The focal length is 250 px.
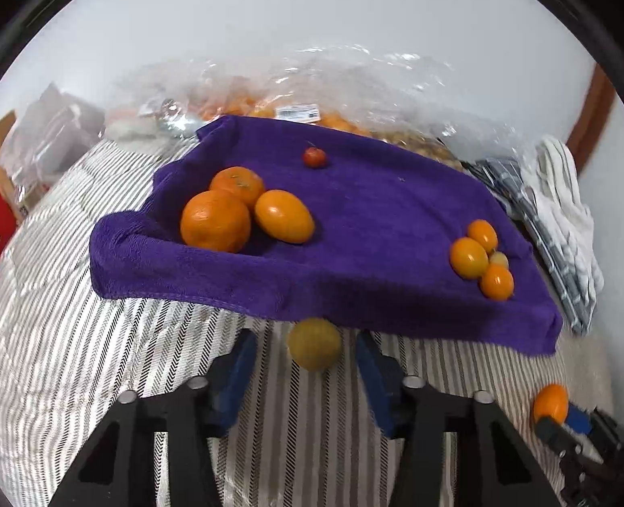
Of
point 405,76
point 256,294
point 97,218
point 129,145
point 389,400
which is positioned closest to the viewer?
point 389,400

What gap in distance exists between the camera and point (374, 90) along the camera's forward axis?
29.9cm

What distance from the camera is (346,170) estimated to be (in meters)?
0.254

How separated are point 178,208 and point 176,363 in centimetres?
9.8

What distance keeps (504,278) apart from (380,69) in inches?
12.53

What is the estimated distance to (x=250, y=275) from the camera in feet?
0.368

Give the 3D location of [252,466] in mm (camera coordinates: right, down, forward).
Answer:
(-26, 95, 78)

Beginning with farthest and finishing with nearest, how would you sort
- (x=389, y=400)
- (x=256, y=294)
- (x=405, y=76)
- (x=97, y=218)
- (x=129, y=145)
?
(x=405, y=76) > (x=129, y=145) > (x=97, y=218) > (x=256, y=294) > (x=389, y=400)

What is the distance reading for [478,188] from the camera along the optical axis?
26.1 centimetres

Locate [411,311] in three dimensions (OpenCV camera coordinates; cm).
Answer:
(5.4, 3.1, 12.4)

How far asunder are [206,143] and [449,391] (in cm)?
26.4

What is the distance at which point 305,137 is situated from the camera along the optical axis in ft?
0.815

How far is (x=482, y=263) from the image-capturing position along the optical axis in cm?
16.3

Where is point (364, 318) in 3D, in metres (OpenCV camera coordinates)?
(0.029, 0.035, 0.129)

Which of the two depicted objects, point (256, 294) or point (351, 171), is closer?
point (256, 294)

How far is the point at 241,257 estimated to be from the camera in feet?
0.366

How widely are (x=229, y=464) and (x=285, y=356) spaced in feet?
0.209

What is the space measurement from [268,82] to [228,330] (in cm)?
33.3

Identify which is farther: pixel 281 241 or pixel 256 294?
pixel 281 241

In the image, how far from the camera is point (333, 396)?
0.110m

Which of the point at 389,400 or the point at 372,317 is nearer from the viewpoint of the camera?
the point at 389,400

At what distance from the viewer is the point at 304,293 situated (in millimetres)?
116

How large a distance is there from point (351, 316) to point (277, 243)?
7.1 cm
